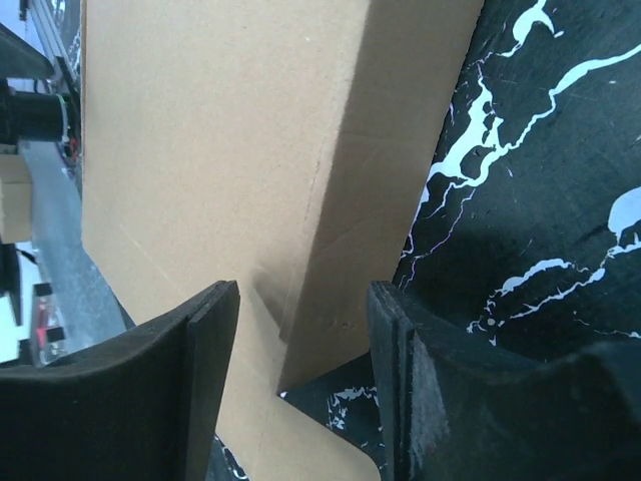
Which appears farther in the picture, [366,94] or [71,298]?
[71,298]

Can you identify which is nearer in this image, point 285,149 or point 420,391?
point 420,391

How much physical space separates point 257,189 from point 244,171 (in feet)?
0.034

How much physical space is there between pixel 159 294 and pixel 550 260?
0.197 m

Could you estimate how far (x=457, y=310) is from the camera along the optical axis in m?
0.164

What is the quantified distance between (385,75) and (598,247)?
0.088 metres

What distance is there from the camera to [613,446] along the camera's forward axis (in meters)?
0.035

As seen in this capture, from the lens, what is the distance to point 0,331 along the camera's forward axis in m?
1.395

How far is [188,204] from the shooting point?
191mm

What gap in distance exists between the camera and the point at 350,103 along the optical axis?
11.9 centimetres

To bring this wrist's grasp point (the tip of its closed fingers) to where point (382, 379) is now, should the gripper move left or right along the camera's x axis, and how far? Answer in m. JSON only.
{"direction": "right", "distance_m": 0.027}

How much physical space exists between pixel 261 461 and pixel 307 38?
170mm

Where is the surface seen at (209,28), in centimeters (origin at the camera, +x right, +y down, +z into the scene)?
(-4.6, -8.9, 16.1)

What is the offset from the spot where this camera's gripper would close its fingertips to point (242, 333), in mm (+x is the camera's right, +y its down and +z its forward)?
(-26, 22, 20)

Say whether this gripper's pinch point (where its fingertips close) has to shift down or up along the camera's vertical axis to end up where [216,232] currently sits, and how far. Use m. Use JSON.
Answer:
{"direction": "up", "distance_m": 0.022}

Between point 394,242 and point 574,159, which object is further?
point 394,242

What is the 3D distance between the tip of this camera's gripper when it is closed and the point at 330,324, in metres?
0.023

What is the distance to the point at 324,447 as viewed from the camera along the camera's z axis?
161mm

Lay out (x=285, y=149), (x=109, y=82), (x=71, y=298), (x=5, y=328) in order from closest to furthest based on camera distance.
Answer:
(x=285, y=149) < (x=109, y=82) < (x=71, y=298) < (x=5, y=328)

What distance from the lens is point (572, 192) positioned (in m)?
0.130

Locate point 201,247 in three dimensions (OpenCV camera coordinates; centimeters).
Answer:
(-5.7, 0.1, 18.7)

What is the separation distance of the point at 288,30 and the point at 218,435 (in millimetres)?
183

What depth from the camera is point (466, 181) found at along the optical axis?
0.155 metres

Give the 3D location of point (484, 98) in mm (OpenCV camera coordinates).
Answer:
(61, -54, 146)

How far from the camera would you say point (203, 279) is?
189 millimetres

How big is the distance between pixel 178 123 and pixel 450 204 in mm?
131

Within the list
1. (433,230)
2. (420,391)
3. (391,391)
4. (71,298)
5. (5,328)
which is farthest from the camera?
(5,328)
